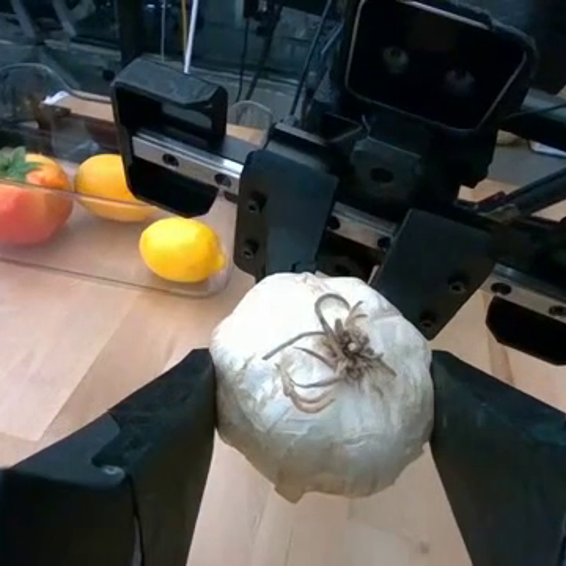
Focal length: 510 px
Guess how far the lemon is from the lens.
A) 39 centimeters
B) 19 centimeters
A
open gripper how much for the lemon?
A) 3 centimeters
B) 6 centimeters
B
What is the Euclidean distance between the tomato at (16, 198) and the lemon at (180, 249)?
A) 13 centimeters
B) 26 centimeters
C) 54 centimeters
A
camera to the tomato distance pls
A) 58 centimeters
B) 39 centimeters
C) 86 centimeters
B
